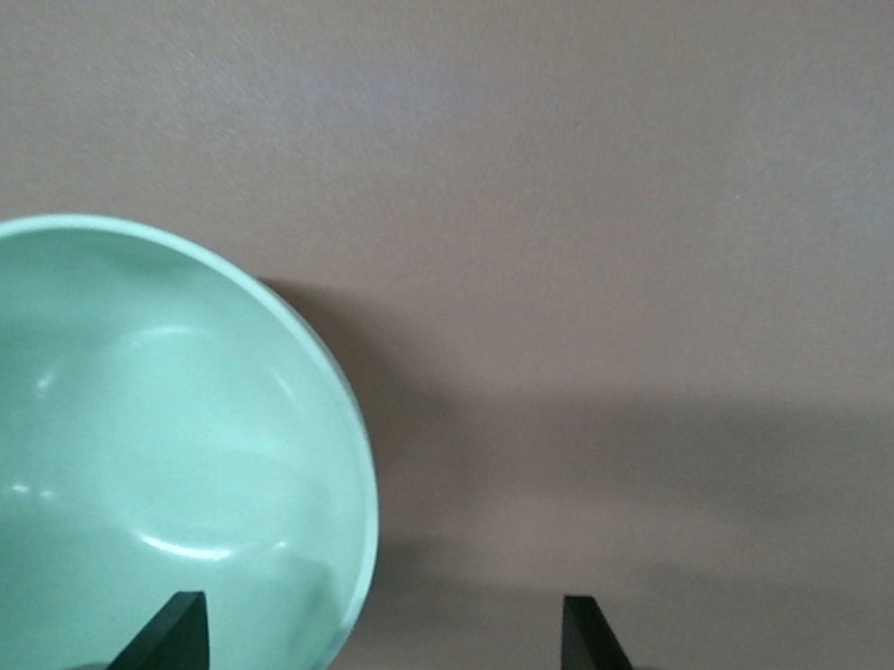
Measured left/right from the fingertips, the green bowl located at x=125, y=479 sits 9 centimeters left.
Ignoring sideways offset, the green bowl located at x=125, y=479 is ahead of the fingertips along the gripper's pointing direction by 4 centimeters.
